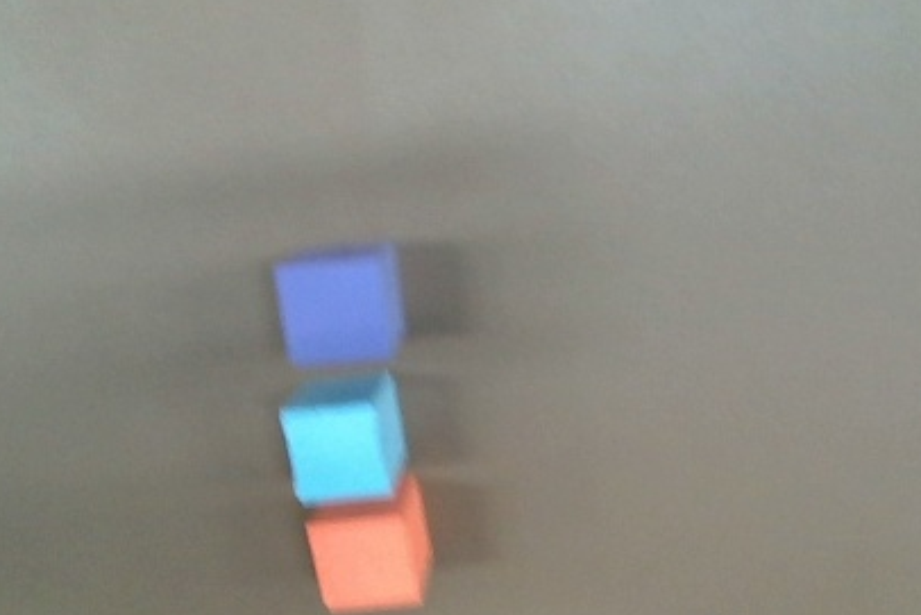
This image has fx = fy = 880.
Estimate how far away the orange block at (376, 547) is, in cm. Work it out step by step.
Real span ≈ 7.5 cm
Edges: (313, 562), (426, 536)
Span in the image = √((426 − 313)² + (562 − 536)²) = 116 px
Distance from the camera = focal length × real span ÷ span in the image = 880 × 7.5 ÷ 116 = 56.9 cm
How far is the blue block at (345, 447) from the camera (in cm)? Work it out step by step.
Real span ≈ 8.0 cm
Edges: (335, 380), (354, 499)
Span in the image = √((354 − 335)² + (499 − 380)²) = 121 px
Distance from the camera = focal length × real span ÷ span in the image = 880 × 8.0 ÷ 121 = 58.2 cm
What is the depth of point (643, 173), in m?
0.546
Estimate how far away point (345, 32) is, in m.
0.532
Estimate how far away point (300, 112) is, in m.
0.547
